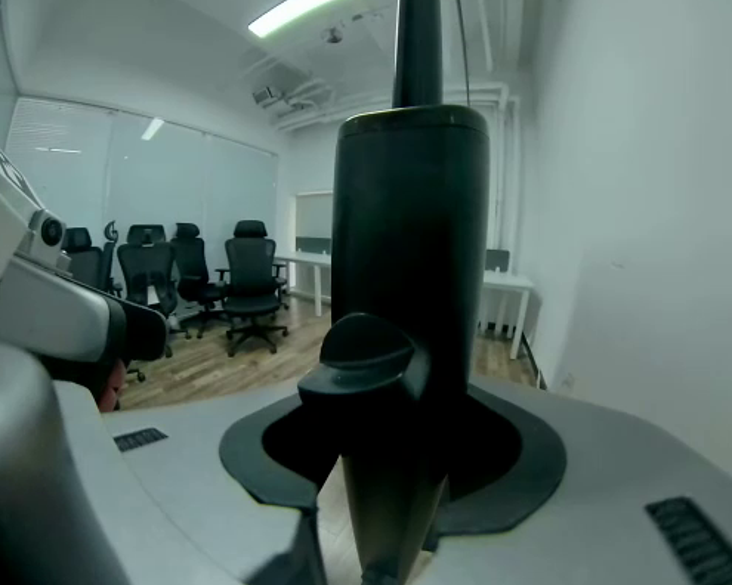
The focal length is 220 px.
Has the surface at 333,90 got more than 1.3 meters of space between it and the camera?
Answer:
yes
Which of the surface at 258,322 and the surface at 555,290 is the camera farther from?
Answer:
the surface at 258,322
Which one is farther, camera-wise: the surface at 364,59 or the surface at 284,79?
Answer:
the surface at 284,79
